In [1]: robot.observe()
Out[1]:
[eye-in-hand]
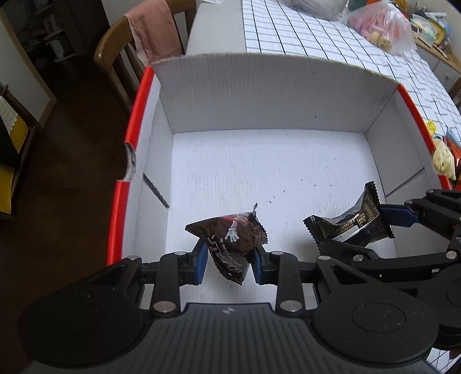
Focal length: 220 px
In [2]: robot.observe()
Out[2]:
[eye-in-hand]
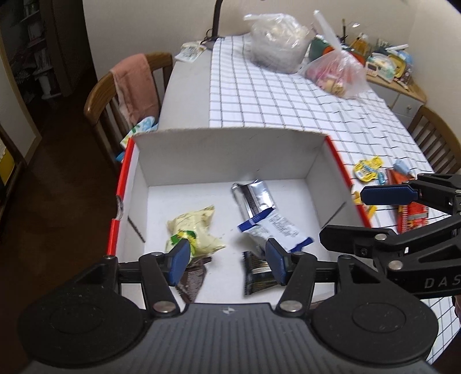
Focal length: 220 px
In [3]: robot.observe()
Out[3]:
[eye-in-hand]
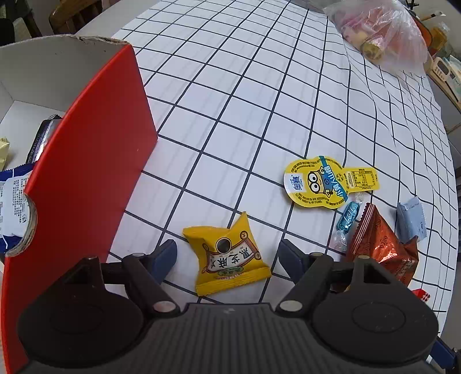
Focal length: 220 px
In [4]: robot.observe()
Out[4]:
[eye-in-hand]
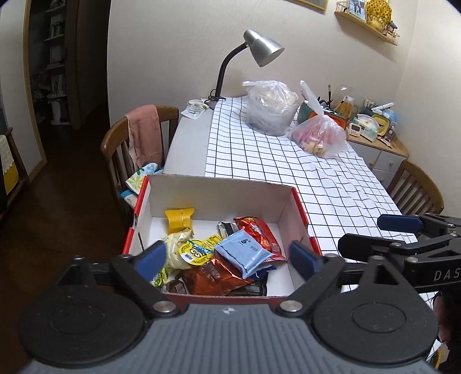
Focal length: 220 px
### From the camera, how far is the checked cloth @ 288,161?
I'd estimate 0.70 m.

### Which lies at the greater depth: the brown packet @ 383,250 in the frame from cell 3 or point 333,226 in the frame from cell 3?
Probably point 333,226 in the frame from cell 3.

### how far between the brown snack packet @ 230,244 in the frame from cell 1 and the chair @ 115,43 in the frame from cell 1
It's about 0.57 m.

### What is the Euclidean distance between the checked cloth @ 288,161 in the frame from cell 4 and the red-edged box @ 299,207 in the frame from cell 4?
0.36 m

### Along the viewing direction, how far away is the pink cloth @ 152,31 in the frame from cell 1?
Approximately 0.49 m.

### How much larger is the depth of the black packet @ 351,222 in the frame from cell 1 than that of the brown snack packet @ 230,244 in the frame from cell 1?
Something like 0.02 m.

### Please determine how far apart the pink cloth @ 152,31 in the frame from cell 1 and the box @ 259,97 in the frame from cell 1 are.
They're about 0.54 m apart.

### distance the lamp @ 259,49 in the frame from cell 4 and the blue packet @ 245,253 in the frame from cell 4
0.79 m or so.

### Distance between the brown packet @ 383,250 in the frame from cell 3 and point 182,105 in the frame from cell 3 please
They're about 0.24 m apart.

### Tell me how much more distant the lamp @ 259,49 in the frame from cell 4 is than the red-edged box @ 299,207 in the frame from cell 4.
I'd say 0.35 m.

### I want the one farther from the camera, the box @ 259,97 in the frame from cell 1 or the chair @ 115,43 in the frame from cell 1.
The chair, I'd say.

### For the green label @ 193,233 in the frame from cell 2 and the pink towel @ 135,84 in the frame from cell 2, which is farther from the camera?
The pink towel is the more distant one.

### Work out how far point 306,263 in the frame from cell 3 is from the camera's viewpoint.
0.10 m or so.

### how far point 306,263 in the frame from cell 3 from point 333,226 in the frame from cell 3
About 0.10 m.

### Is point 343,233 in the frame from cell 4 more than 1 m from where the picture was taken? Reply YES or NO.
NO.

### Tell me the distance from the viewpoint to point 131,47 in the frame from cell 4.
Looks like 0.86 m.

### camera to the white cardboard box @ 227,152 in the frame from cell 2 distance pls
Around 0.30 m.

